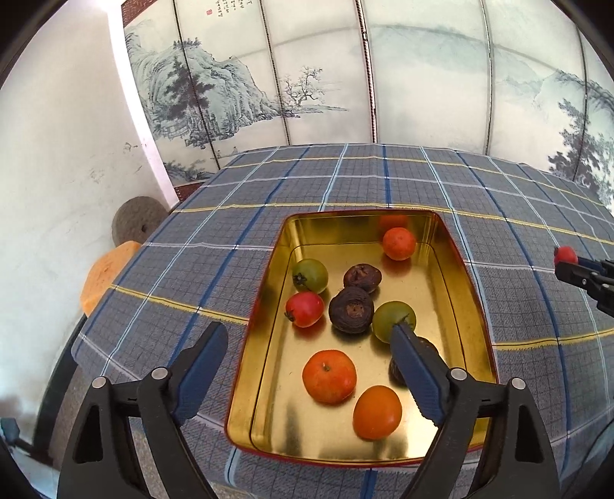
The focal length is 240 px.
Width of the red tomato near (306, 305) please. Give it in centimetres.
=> 3.3 centimetres
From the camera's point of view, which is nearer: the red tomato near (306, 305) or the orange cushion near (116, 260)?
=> the red tomato
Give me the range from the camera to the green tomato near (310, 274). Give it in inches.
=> 8.6 inches
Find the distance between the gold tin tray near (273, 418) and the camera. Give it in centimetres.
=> 15.6 centimetres
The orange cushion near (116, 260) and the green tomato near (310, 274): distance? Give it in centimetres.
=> 84.4 centimetres
